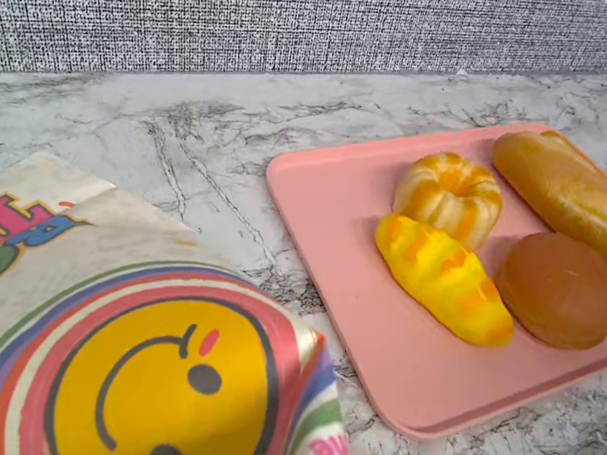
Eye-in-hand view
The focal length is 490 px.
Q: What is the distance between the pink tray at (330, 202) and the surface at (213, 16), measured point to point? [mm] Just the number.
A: 264
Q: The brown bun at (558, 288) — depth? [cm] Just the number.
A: 37.8
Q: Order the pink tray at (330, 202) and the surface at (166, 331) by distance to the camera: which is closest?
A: surface at (166, 331)
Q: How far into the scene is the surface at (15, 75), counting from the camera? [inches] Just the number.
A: 18.9
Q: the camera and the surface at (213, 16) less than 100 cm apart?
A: Yes
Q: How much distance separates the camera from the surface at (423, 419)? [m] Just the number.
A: 0.333
